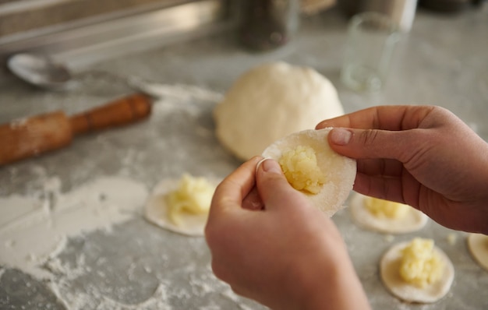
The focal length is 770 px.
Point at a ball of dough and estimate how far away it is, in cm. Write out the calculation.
Location: (273, 106)
Endpoints: (215, 129), (330, 84)
Size in pixels = √((330 - 215)² + (129 - 84)²) = 123 px
True size ≈ 13.6 cm
Depth = focal length · true size / size in pixels = 770 · 13.6 / 123 = 85.1 cm
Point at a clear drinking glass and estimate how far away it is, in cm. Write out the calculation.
Location: (369, 51)
Endpoints: (359, 90), (377, 13)
Size in pixels = √((377 - 359)² + (90 - 13)²) = 79 px
True size ≈ 10.1 cm
Depth = focal length · true size / size in pixels = 770 · 10.1 / 79 = 98.4 cm
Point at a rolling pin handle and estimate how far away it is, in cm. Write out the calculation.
Location: (112, 114)
Endpoints: (71, 127), (150, 103)
Size in pixels = √((150 - 71)² + (127 - 103)²) = 83 px
True size ≈ 9.4 cm
Depth = focal length · true size / size in pixels = 770 · 9.4 / 83 = 87.2 cm
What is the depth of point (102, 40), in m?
0.983
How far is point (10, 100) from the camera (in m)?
0.902
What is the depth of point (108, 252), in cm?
75.7
